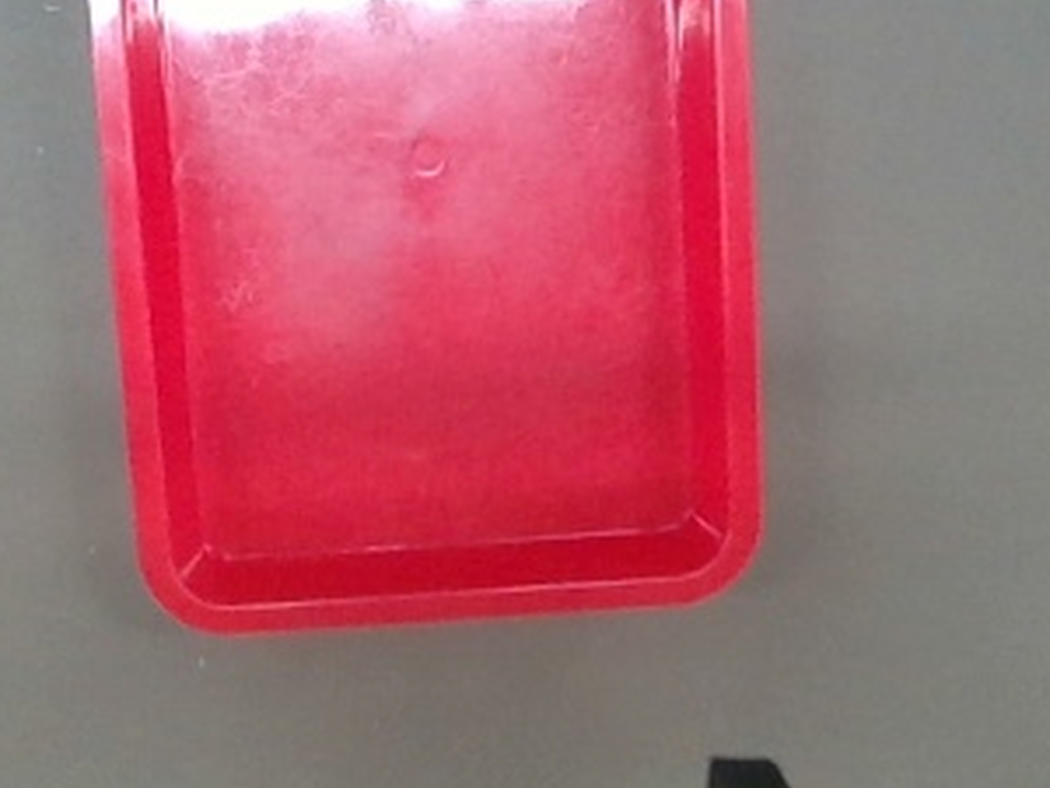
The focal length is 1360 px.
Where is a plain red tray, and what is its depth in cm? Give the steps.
Position in the image: (421, 57)
Edges: (114, 235), (750, 196)
Size in pixels = √((750 - 114)² + (235 - 196)²) = 637 px
Real size ≈ 26.1 cm
Depth = focal length · real size / size in pixels = 1360 · 26.1 / 637 = 55.7 cm
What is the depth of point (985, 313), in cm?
59.3
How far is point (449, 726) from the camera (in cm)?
61.4
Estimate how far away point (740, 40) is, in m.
0.547
